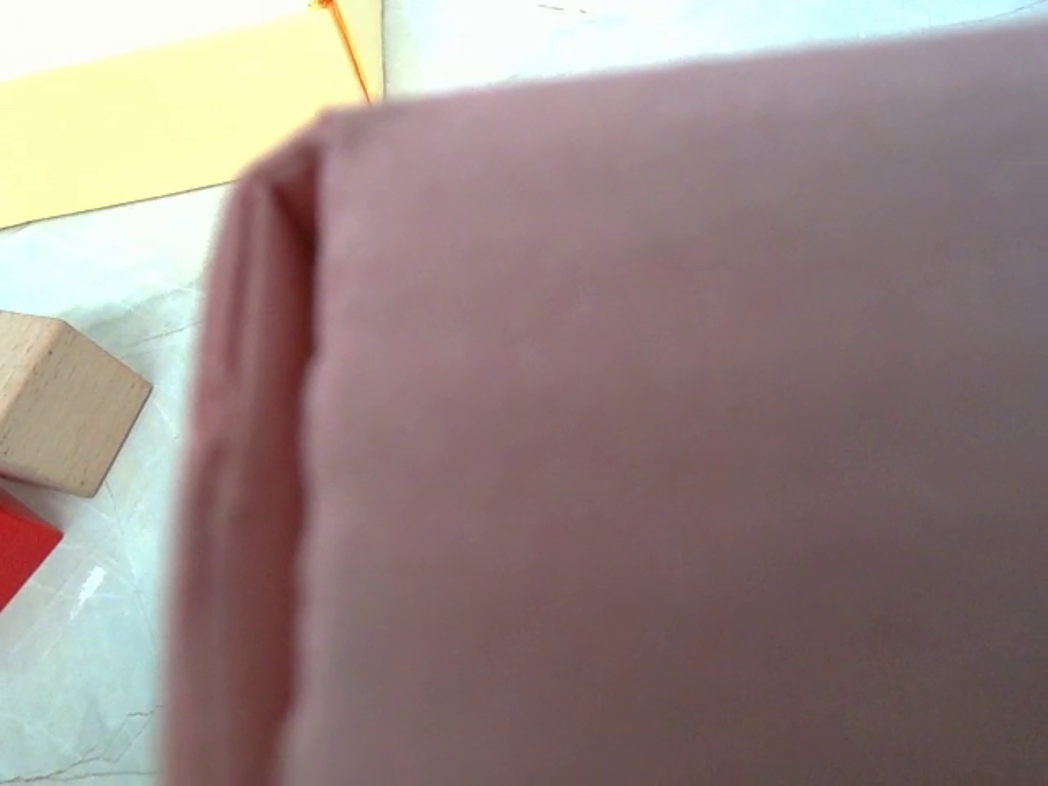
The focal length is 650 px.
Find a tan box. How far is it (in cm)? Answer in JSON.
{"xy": [71, 400], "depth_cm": 13.6}
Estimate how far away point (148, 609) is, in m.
0.131
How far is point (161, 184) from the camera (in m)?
0.188
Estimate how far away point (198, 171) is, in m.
0.185
